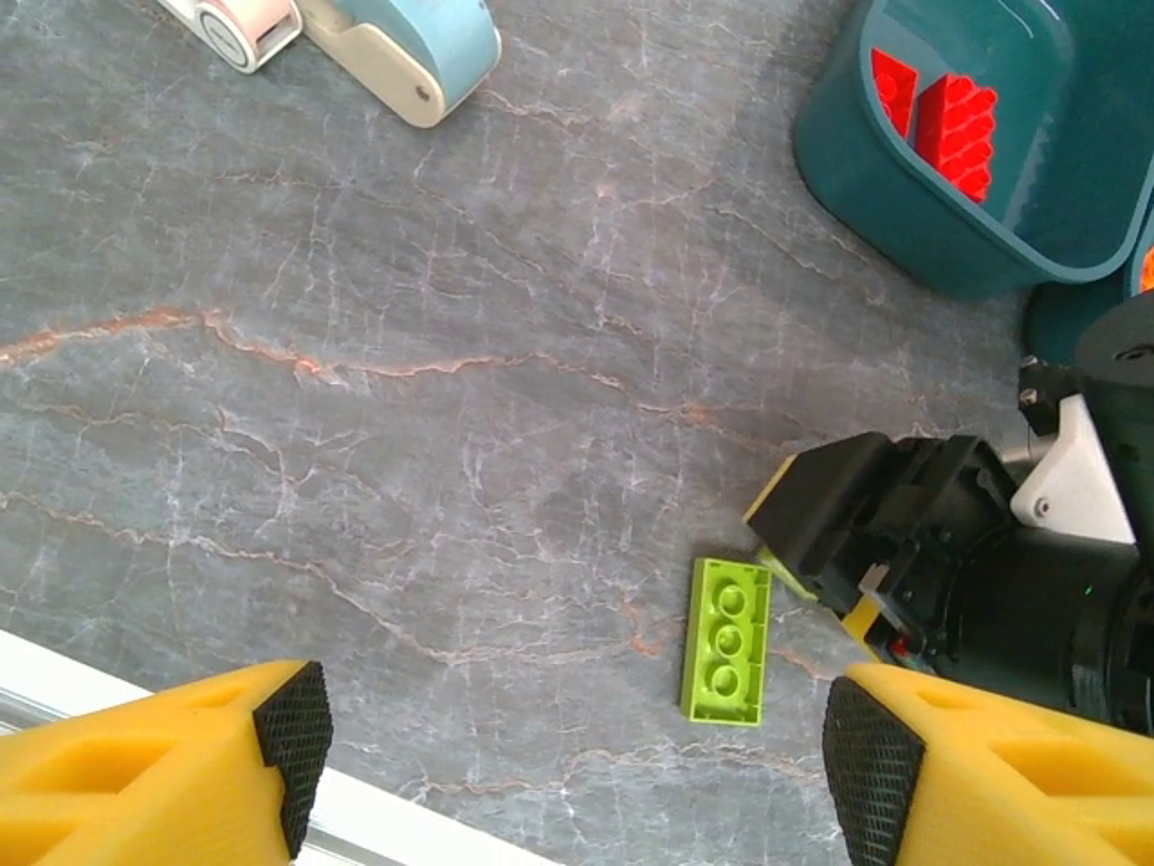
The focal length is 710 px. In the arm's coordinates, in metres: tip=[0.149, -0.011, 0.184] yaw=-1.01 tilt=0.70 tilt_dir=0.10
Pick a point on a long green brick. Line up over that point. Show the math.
Long green brick: at (725, 639)
Going straight down, the gripper lands at: (412, 605)
Error right in the image: about 0.126 m
Error up in the image: about -0.018 m
Image right, in the arm's axes = (cos(yaw), sin(yaw)) = (cos(-1.01), sin(-1.01)) = (0.532, -0.847)
Image up, in the arm's axes = (-sin(yaw), cos(yaw)) = (0.847, 0.532)
Move = error right * image right + error up * image up = 0.126 * (0.532, -0.847) + (-0.018) * (0.847, 0.532) = (0.052, -0.116) m
Target = tip + move = (0.149, -0.011) + (0.052, -0.116) = (0.201, -0.127) m
Distance to move = sqrt(0.052^2 + (-0.116)^2) = 0.127 m
Lined up already (within 0.02 m)? 0.127 >= 0.02, so no
